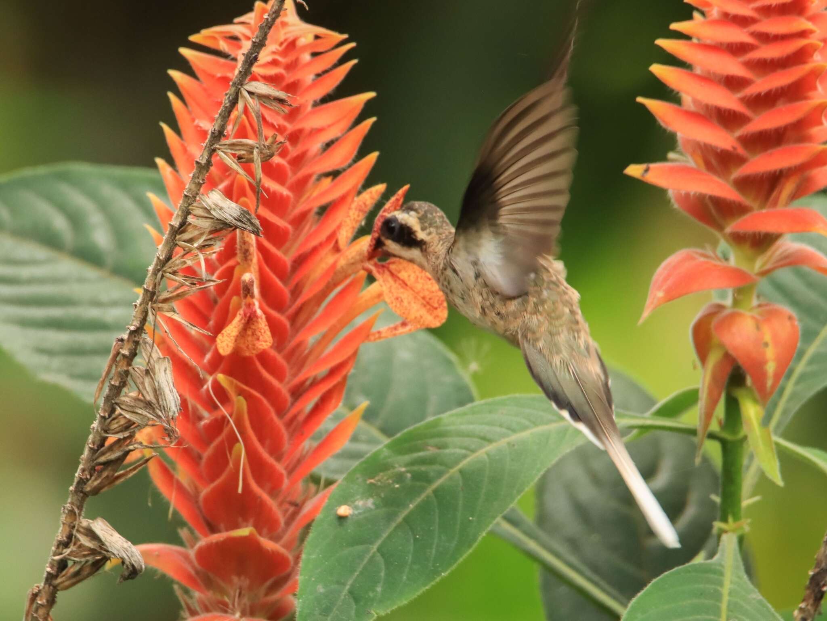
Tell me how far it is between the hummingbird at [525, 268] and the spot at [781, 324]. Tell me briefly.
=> Straight line: 0.086 m.
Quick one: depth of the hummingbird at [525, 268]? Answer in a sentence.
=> The camera is 0.425 m from the hummingbird at [525, 268].
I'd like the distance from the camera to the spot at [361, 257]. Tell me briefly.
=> Roughly 0.378 m.
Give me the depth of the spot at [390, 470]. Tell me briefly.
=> Somewhere near 0.380 m.
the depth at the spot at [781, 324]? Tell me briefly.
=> About 0.371 m.
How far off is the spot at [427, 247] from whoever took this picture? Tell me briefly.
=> Roughly 0.435 m from the viewpoint.
